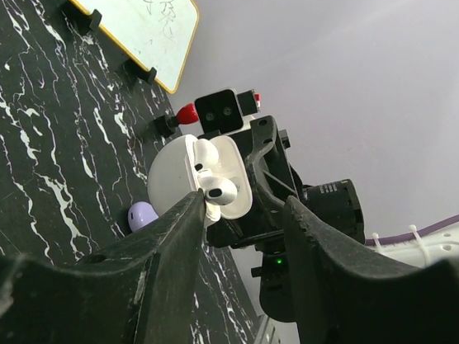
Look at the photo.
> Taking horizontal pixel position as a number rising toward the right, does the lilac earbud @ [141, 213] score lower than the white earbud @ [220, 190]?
yes
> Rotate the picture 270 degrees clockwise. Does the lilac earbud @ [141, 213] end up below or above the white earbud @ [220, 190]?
below
